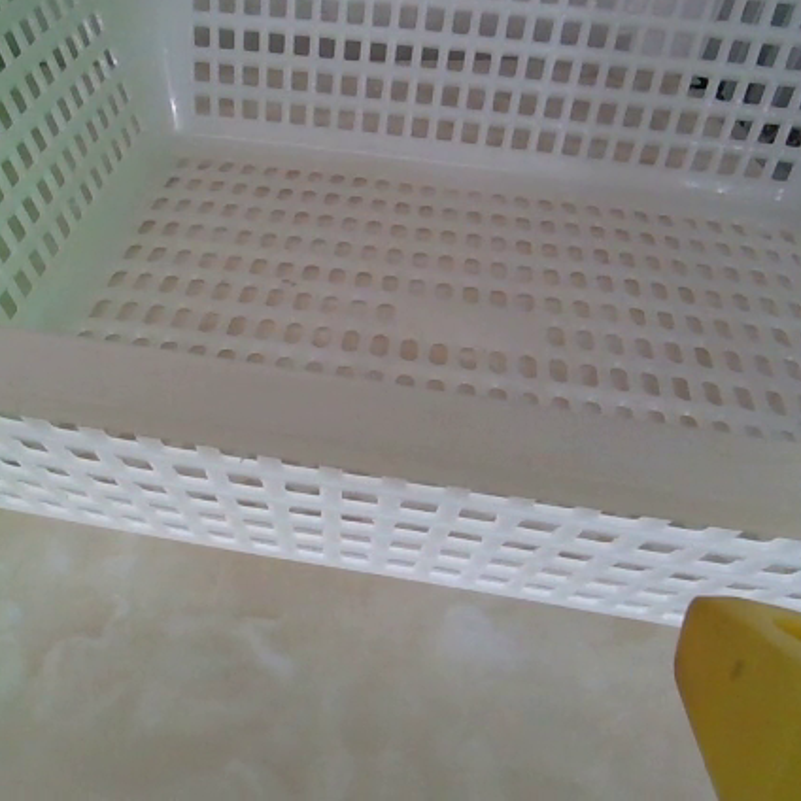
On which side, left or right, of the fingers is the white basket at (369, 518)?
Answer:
right
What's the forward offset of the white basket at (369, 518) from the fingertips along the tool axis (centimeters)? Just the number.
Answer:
4.2
